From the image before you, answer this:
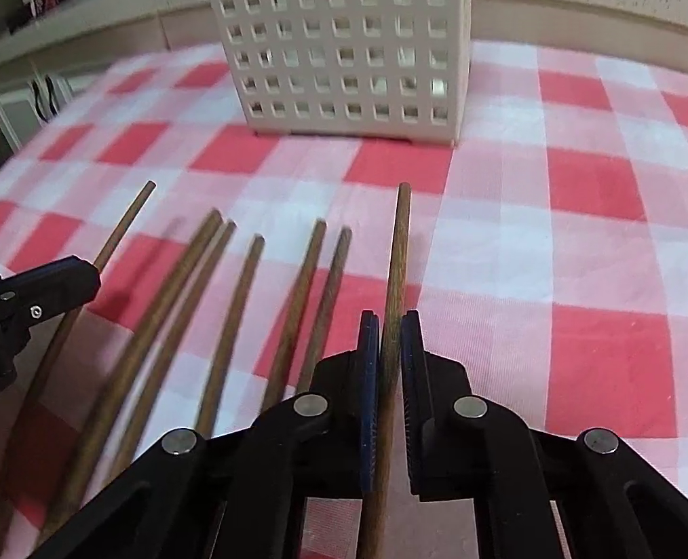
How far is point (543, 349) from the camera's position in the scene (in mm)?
149

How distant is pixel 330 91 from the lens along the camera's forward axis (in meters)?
0.224

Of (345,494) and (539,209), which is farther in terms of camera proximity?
(539,209)

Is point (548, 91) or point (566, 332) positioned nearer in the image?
point (566, 332)

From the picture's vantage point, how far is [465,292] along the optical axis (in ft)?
0.562

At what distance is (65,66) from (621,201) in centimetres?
79.4

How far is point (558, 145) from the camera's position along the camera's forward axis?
22.0 cm

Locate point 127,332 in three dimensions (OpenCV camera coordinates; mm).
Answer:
(-105, 29, 184)

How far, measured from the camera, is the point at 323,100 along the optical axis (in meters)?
0.230

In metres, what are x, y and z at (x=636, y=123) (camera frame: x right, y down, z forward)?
(0.204, -0.104, 0.225)

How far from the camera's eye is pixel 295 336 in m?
0.170

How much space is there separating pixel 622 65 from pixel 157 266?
39.8 cm

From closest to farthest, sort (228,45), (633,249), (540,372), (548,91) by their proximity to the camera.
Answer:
(540,372) → (633,249) → (228,45) → (548,91)

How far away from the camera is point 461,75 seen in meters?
0.195

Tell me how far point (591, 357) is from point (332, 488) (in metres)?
0.121

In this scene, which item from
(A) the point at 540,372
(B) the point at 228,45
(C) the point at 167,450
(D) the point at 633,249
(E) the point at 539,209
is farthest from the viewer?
(B) the point at 228,45

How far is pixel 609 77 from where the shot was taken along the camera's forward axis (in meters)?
0.267

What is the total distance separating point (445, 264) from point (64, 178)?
12.25 inches

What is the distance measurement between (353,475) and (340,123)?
0.214 m

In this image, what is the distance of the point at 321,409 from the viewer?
0.267 ft

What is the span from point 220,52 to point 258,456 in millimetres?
445

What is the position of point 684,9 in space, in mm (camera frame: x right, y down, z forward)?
(283, -217, 205)

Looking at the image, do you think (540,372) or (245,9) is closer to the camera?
(540,372)
